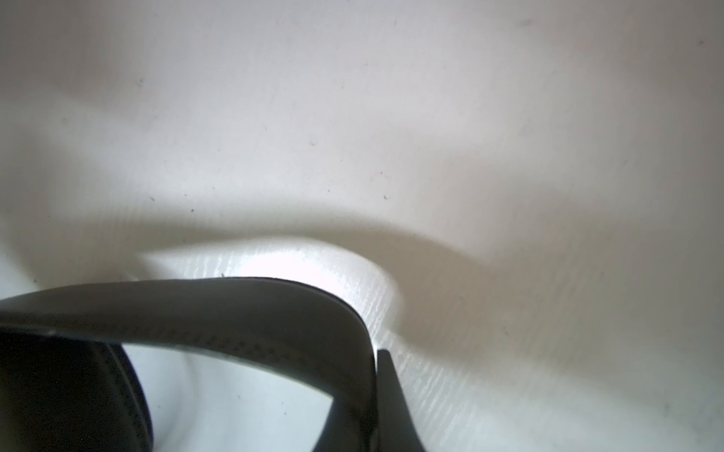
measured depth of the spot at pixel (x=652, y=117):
10 cm
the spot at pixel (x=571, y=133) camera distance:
10 cm
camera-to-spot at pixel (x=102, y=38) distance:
12 cm
